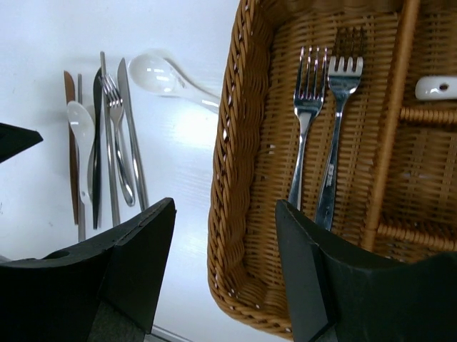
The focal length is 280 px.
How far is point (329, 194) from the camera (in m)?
0.255
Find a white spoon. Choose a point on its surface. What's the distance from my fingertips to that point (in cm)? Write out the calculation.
Where the fingertips would meet: at (223, 204), depth ≈ 14.9 cm
White spoon: at (435, 87), depth ≈ 21.7 cm
Forward = object depth - fingertip depth = 21.7 - 14.9 = 6.8 cm
Right of the fingertips ≈ 16.3 cm
Down from the fingertips ≈ -8.3 cm
Straight-line distance = √(forward² + right² + down²) = √(6.8² + 16.3² + (-8.3)²) = 19.5 cm
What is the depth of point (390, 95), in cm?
19.0
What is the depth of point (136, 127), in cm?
34.3
